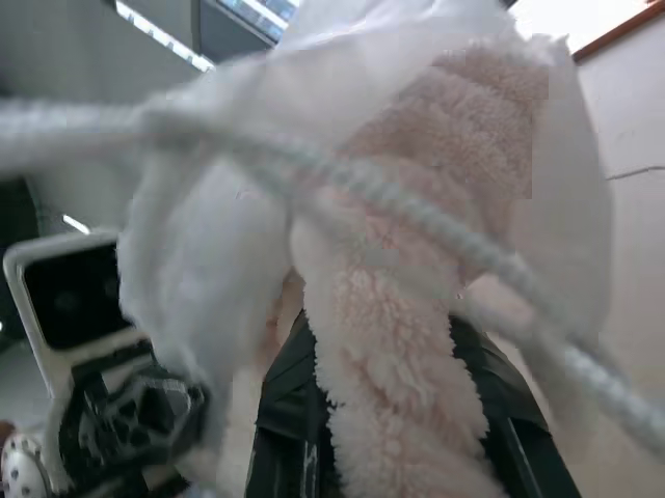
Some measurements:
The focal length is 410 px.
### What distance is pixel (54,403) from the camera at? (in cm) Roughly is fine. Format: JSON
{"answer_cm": 14}

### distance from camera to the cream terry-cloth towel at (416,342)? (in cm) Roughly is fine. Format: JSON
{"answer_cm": 6}

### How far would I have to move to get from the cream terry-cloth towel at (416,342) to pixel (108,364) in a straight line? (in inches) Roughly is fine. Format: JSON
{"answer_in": 5}

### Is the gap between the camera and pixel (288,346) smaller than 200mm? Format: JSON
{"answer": true}

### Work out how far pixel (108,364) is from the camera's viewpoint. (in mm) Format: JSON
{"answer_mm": 141}

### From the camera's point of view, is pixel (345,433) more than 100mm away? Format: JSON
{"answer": false}

